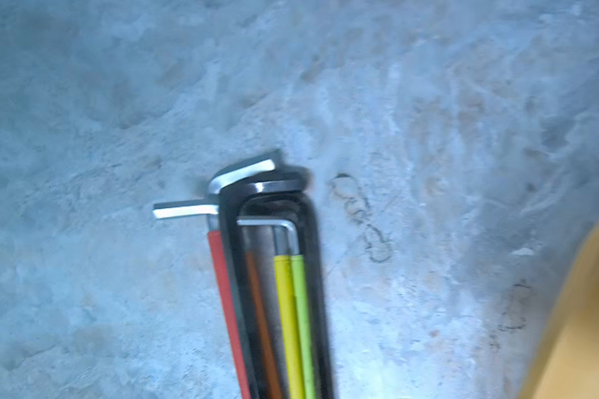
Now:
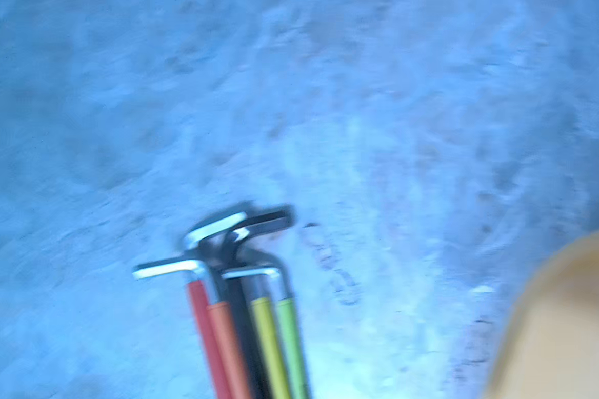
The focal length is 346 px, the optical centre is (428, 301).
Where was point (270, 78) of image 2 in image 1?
[306, 16]
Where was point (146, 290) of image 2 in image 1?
[160, 237]
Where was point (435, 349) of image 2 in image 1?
[469, 313]
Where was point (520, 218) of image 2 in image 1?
[569, 177]
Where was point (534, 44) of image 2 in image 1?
out of view
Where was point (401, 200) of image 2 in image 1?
[441, 153]
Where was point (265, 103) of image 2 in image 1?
[300, 43]
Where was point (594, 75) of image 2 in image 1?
out of view
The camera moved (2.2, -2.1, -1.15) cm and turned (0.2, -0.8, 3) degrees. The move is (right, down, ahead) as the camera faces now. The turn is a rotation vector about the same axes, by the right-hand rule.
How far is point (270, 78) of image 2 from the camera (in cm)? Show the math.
In image 1: (306, 16)
Lens distortion: small, but non-square pixels can throw off triangulation
Estimated depth ~ 21.6 cm
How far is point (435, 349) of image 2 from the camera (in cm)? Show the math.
In image 1: (469, 313)
Lens distortion: small
With the camera's turn undone = (469, 313) rotated by (-0.2, 0.8, -3) degrees = (475, 312)
Parallax in x = 475 - 435 = 40 px
Pixels from centre = 475 - 428 = 47 px
Depth = (focal length * move right - pixels from centre * move ahead) / parallax = (346 * 2.2 - 47 * (-1.15)) / 40 = (761.2 - (-54.05)) / 40 = 815.25 / 40 = 20.4 cm
